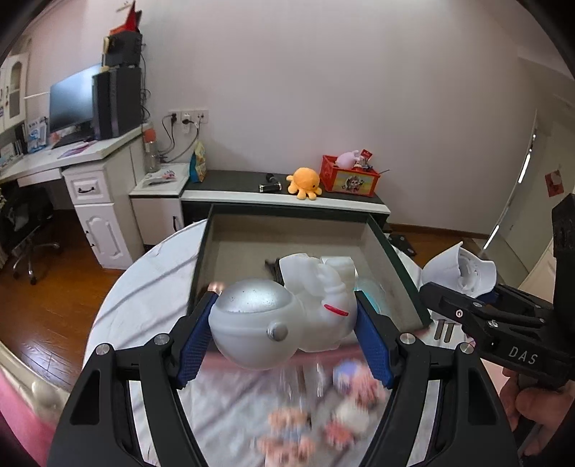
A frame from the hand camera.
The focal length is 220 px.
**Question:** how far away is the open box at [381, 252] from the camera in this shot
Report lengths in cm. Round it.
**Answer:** 34 cm

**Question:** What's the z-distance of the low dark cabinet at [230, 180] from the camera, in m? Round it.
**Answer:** 1.23 m

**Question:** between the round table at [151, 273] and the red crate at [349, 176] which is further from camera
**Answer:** the red crate

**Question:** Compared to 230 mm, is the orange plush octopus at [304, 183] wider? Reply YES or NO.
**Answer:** NO

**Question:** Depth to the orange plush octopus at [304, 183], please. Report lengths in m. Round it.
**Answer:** 1.14 m

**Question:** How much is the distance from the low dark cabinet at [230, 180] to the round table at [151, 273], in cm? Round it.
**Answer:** 103 cm

